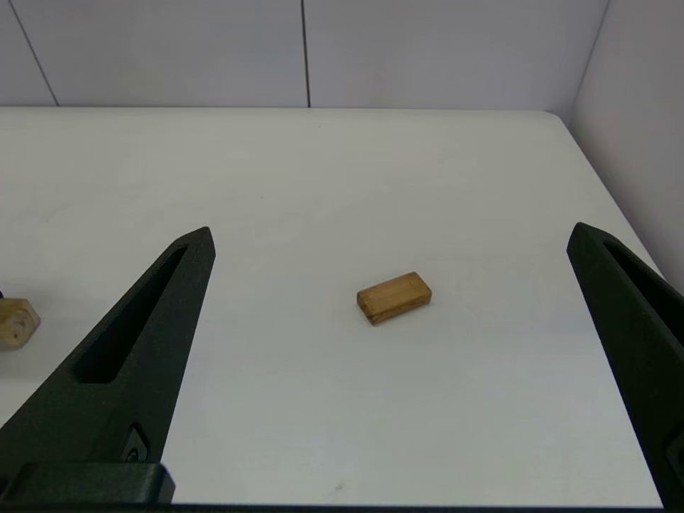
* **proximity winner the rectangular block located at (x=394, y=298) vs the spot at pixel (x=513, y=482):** The spot at pixel (x=513, y=482).
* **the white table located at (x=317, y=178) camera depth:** 0.584 meters.
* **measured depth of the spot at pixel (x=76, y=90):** 0.717 meters.
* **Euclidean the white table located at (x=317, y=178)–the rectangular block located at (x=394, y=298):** 0.241 meters.
